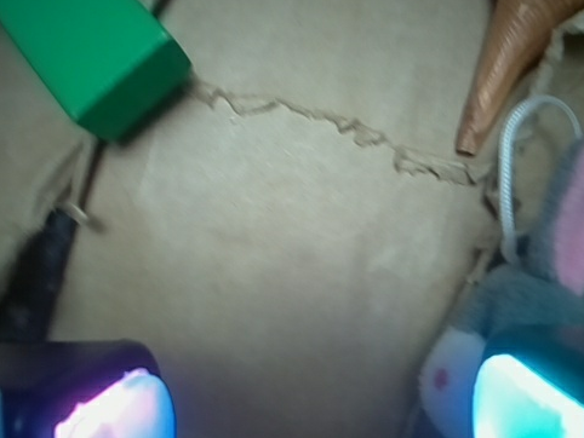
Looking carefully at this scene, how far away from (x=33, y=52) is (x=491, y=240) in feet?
0.416

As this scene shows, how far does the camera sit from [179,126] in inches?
4.38

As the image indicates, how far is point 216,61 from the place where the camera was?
11.3 centimetres

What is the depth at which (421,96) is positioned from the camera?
4.39 inches

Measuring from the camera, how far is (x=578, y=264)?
69 millimetres

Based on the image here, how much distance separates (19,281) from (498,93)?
136mm

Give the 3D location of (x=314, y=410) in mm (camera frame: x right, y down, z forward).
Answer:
(6, 52, 106)

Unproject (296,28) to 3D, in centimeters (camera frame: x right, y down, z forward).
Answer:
(0.1, -5.4, 11.4)

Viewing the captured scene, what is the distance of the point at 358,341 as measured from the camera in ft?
0.350

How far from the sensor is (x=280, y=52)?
113mm

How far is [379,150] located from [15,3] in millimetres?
103

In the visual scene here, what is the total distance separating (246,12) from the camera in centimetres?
11.4

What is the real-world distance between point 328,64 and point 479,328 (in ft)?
0.259

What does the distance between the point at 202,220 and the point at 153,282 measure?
2.2cm

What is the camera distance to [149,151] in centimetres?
11.1

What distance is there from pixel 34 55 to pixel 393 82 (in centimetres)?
9.2

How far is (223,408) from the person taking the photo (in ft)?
0.348

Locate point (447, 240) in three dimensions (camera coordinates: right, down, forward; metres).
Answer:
(0.043, 0.006, 0.108)
